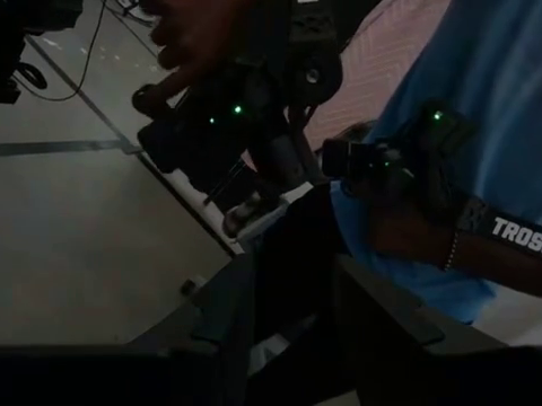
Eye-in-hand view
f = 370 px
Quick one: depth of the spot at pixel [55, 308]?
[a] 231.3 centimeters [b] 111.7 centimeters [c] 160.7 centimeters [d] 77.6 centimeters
b
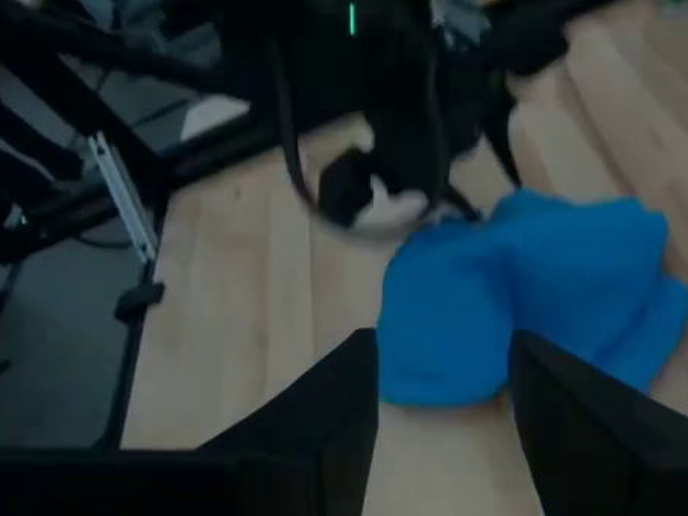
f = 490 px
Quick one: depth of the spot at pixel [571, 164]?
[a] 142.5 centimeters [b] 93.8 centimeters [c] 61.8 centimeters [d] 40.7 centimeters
d
